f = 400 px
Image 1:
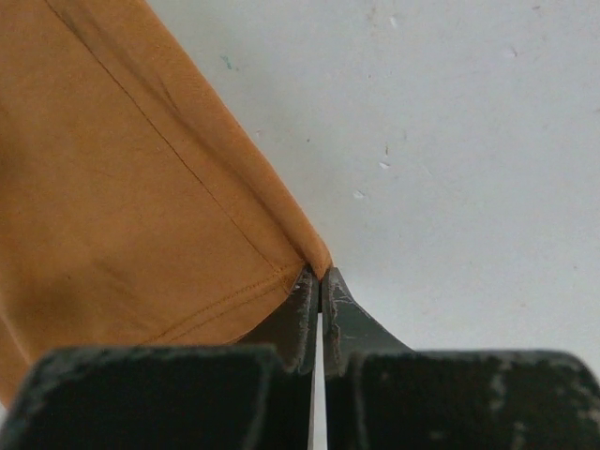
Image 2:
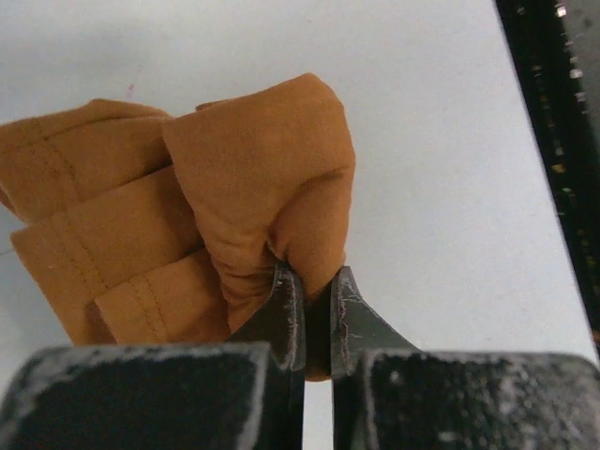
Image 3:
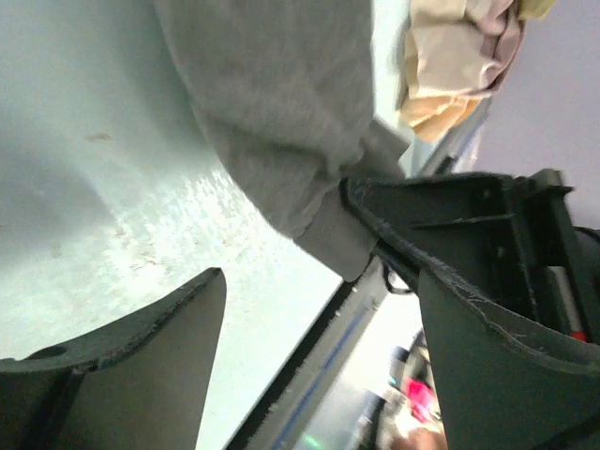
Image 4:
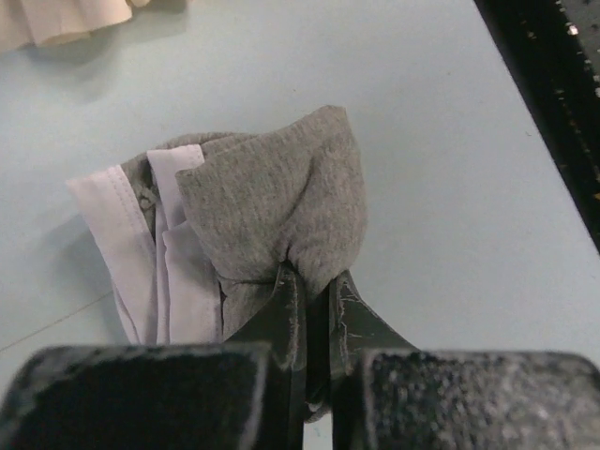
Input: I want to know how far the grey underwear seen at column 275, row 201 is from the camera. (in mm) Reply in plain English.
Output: It's roughly 134 mm from the lens.
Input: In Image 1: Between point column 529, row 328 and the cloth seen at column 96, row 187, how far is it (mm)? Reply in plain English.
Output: Close to 171 mm.
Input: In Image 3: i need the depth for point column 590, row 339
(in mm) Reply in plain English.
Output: Estimated at 158 mm.
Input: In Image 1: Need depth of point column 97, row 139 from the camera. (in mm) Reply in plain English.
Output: Approximately 151 mm.
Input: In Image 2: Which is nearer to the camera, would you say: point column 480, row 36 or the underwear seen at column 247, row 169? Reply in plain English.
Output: the underwear seen at column 247, row 169
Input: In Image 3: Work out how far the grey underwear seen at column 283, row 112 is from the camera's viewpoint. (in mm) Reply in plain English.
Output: The camera is 148 mm from the grey underwear seen at column 283, row 112.
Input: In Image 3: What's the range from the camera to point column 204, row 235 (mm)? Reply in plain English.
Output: About 187 mm.
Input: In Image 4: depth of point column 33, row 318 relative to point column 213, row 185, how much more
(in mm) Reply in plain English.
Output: About 36 mm further away.
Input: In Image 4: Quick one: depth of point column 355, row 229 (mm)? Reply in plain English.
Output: Somewhere near 133 mm.
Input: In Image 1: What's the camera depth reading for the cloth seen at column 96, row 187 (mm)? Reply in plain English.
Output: About 159 mm.
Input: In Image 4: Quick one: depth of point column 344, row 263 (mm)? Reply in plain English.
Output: Close to 130 mm.
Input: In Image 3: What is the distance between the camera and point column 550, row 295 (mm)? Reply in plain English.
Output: It's 164 mm away.
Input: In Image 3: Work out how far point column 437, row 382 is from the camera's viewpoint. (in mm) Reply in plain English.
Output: About 124 mm.
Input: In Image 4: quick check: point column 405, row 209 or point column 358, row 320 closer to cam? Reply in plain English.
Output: Point column 358, row 320 is the nearer one.
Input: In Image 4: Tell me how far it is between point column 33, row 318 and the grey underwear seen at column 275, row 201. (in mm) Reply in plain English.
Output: They're about 116 mm apart.
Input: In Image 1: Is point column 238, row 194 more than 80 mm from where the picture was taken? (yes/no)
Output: Yes.
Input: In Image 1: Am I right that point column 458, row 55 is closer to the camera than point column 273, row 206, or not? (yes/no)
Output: Yes.
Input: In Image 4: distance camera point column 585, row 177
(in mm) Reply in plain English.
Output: That's 181 mm.
